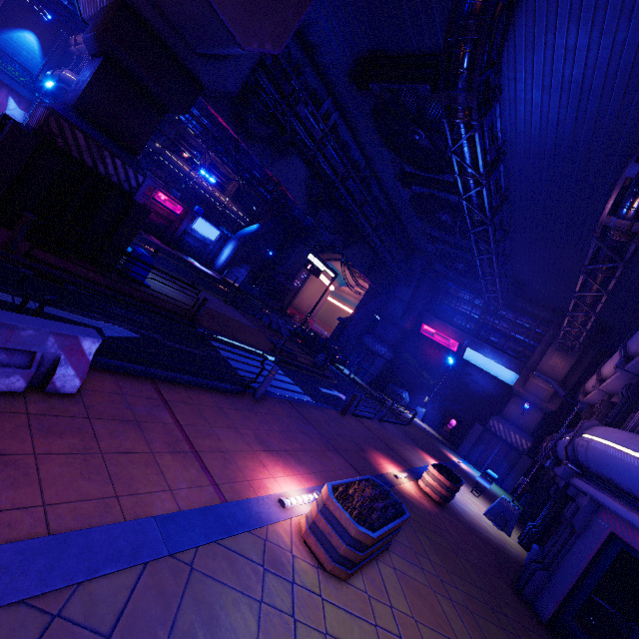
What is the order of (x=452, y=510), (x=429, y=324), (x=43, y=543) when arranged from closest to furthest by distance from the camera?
(x=43, y=543)
(x=452, y=510)
(x=429, y=324)

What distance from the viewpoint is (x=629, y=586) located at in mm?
6562

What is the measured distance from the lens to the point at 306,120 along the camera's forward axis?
48.4 feet

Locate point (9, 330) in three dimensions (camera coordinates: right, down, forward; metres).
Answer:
(-3.74, 0.14, 3.86)

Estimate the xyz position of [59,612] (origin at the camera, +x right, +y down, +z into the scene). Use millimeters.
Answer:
(-2010, 2264, 2469)

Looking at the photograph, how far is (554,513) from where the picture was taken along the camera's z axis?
11664 mm

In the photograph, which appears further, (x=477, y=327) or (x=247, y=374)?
(x=477, y=327)

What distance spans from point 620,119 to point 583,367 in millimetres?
17640

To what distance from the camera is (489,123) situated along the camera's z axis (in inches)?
380

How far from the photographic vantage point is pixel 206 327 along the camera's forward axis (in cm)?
1277

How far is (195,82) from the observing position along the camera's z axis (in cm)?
1127

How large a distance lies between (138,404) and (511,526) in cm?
1393

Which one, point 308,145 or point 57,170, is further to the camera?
point 308,145

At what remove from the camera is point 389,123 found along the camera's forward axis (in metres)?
14.8

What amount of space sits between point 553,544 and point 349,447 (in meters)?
5.76

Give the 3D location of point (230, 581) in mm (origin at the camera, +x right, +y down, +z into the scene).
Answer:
(-996, 2921, 3561)

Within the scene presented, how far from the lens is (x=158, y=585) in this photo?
10.1 feet

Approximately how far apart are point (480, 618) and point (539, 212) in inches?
619

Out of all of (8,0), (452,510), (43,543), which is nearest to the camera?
(43,543)

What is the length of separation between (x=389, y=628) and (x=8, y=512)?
4743mm

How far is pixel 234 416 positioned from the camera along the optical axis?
7250 mm

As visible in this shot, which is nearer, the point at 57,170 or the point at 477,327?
the point at 57,170

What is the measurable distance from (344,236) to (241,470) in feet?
74.4
